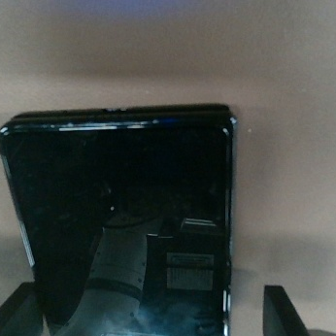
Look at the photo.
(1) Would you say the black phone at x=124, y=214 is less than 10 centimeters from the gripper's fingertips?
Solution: Yep.
